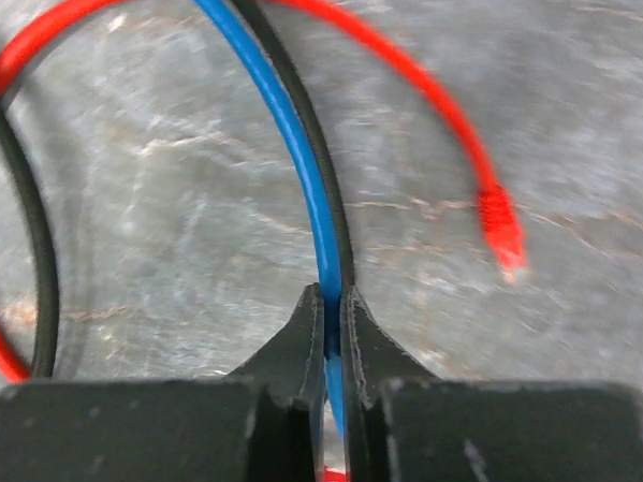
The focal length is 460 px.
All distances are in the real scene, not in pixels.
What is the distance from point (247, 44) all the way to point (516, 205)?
12.1 cm

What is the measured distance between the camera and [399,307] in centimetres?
19.3

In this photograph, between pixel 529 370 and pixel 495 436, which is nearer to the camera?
pixel 495 436

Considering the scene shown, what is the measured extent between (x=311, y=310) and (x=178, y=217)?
0.074m

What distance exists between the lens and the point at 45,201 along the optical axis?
0.158 meters

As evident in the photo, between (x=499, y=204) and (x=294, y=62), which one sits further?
(x=499, y=204)

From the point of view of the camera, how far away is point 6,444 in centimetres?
3.2

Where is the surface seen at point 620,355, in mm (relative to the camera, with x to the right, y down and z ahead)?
(149, 57, 223)

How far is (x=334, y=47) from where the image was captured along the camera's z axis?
0.155m

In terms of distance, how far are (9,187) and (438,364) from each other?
0.179 meters

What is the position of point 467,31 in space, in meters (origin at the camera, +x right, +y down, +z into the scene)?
(0.051, -0.073, 0.160)

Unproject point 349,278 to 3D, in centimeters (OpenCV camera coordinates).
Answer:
(1.1, 1.5, 18.2)

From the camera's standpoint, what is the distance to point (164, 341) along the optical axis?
7.16 inches

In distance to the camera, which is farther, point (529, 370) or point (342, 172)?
point (529, 370)

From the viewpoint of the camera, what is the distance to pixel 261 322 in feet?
0.608

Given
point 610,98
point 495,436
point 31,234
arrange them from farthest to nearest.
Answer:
point 610,98
point 31,234
point 495,436

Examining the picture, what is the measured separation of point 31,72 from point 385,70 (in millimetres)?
113

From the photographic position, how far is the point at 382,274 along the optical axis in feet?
0.613

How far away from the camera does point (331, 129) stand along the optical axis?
164 millimetres

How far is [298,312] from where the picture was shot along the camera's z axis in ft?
0.378

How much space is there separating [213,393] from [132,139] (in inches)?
5.52

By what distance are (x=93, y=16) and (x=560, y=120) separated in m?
0.167

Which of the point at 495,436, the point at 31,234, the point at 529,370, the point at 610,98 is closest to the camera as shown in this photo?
the point at 495,436
